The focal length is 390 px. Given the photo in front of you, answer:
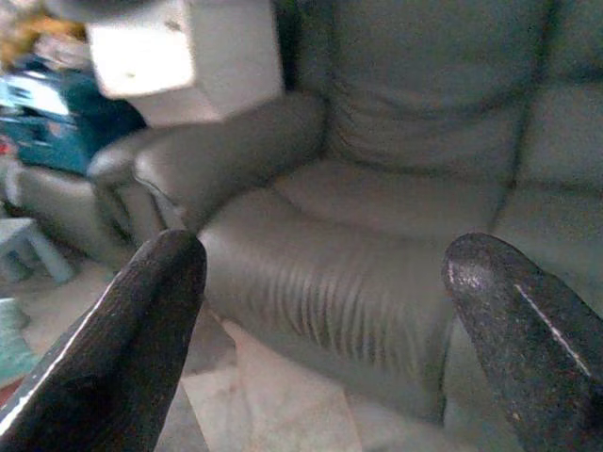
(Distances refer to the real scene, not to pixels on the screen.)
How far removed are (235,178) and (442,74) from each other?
558 millimetres

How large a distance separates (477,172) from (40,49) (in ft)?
4.212

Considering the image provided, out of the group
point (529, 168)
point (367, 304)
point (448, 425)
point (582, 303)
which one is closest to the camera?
point (582, 303)

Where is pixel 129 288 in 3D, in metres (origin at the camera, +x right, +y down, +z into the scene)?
(-0.030, 0.011, 0.067)

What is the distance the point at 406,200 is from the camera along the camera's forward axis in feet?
2.844

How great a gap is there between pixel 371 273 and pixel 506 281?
0.594 meters

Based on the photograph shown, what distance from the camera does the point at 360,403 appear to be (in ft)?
3.055

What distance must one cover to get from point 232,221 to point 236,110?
0.372 metres

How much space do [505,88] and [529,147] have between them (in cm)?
14.8

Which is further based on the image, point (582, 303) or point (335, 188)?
point (335, 188)

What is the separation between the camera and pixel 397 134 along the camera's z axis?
1005 millimetres

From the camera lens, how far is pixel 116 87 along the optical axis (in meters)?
1.018

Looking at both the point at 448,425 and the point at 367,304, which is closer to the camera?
the point at 367,304

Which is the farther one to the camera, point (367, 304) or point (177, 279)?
point (367, 304)

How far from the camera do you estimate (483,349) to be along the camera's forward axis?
8.2cm

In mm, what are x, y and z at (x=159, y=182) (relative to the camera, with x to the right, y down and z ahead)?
(-319, -98, 848)

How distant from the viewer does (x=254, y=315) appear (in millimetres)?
831

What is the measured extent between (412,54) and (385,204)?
1.309 feet

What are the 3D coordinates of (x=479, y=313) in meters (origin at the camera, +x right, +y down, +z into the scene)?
(0.037, 0.018, 0.081)

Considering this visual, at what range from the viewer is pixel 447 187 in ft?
2.969

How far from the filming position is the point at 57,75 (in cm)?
109.4

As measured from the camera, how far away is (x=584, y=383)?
63mm

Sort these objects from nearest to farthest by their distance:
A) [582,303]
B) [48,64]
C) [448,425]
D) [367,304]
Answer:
[582,303], [367,304], [448,425], [48,64]
